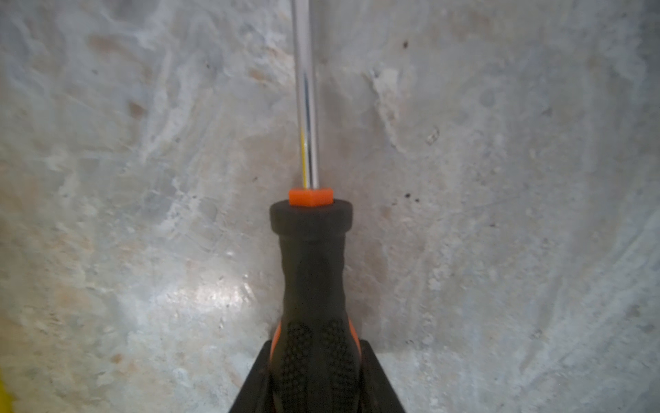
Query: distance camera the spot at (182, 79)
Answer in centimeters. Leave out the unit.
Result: 7.4
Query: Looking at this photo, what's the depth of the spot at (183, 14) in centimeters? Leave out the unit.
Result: 6.9
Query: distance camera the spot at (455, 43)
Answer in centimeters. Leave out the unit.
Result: 7.3
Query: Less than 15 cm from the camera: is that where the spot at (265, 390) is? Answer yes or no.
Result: Yes.
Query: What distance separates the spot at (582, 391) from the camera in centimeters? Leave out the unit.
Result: 11.0
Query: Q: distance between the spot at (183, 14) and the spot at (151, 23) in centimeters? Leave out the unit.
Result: 1.0
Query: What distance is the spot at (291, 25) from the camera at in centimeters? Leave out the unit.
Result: 7.1
